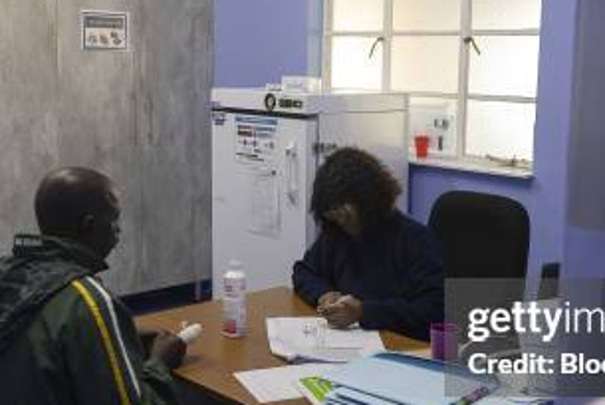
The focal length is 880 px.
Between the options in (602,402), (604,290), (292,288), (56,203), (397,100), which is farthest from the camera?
(397,100)

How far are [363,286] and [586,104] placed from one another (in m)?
1.83

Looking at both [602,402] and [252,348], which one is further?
[252,348]

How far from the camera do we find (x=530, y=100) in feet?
13.1

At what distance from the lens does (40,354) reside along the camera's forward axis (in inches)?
70.5

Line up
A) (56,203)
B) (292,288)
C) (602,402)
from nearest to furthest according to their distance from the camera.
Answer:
(602,402), (56,203), (292,288)

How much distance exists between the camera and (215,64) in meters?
5.25

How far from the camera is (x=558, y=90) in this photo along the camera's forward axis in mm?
3718

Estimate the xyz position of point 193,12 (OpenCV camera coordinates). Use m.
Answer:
(-0.61, -1.06, 4.98)

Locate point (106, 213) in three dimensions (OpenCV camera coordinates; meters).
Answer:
(-0.46, 0.03, 2.09)

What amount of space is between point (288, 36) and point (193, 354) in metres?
3.02

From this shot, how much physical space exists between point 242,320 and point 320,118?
1826mm

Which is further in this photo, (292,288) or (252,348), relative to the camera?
(292,288)

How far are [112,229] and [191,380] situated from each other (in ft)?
1.34

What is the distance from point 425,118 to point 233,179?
1.03 meters

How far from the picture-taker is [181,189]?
5037 millimetres

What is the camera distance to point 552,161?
3.78 m

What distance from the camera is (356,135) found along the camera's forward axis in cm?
417

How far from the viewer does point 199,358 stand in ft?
7.19

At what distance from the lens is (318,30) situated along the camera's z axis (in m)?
4.87

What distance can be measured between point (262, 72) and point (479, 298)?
3253 millimetres

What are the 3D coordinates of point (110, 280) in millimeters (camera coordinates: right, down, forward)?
(-1029, 420, 4761)
